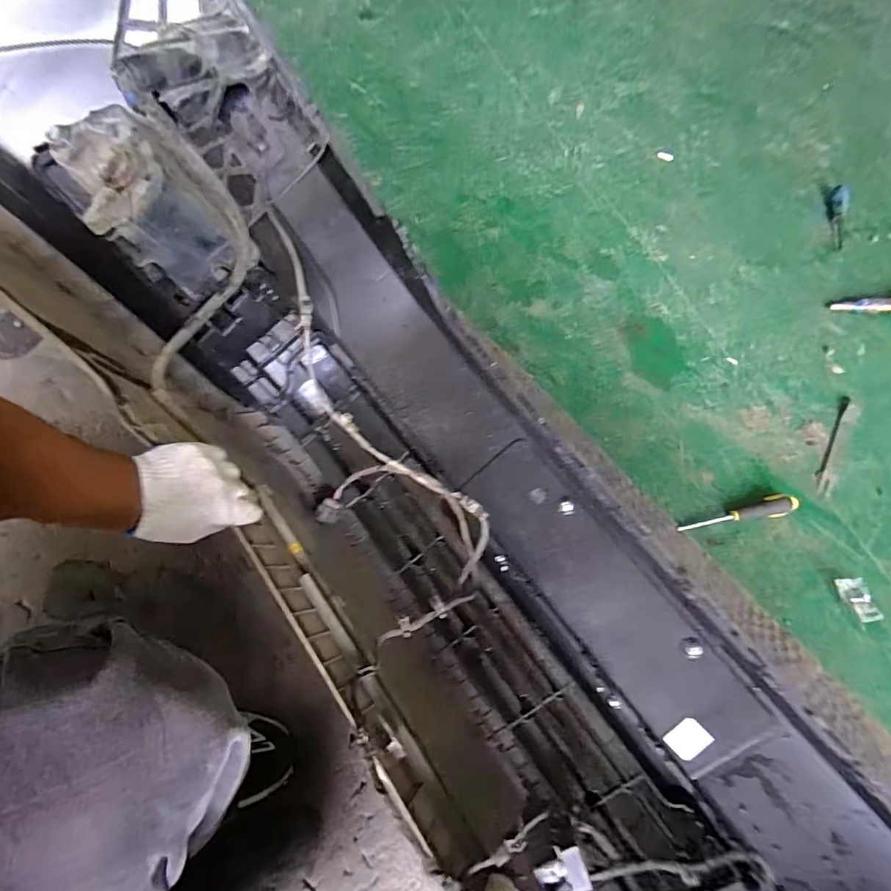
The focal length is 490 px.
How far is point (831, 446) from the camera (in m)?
0.921
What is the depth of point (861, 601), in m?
0.779
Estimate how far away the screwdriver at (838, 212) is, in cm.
120.4
